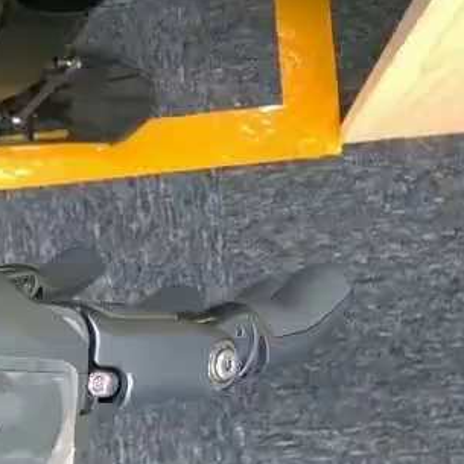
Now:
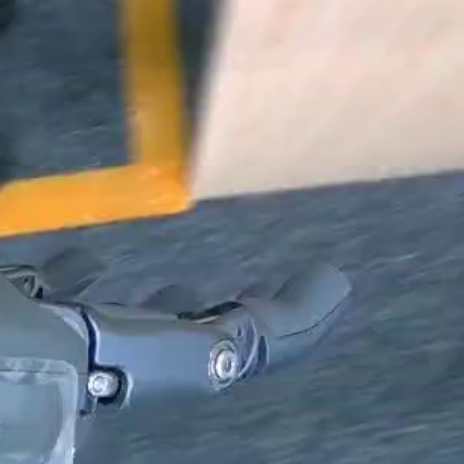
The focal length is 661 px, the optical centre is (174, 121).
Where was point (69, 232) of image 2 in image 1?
[213, 172]
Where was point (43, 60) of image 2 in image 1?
out of view
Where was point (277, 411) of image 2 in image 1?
[434, 369]
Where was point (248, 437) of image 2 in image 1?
[402, 393]
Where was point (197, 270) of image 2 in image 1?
[348, 217]
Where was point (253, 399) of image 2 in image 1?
[408, 355]
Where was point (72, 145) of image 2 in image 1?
[215, 83]
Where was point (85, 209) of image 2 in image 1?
[230, 149]
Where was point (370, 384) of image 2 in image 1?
out of view
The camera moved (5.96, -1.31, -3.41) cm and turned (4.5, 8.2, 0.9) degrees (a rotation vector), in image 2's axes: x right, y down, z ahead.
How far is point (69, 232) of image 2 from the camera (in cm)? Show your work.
Same point in image 1: (213, 172)
Lens distortion: small
Without the rotation = (213, 172) rotated by (-4.5, -8.2, -0.9) degrees = (119, 225)
Disparity in x = 119 - 69 = 50 px
Pixels from centre = 119 - 174 = -55 px
Depth = (focal length * move right - pixels from centre * move ahead) / disparity = (661 * 5.96 - (-55) * (-3.41)) / 50 = (3939.56 - 187.55) / 50 = 3752.01 / 50 = 75.0 cm
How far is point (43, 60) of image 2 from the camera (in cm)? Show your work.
Same point in image 1: out of view, so can't triangulate
Depth by eye: about 80.7 cm
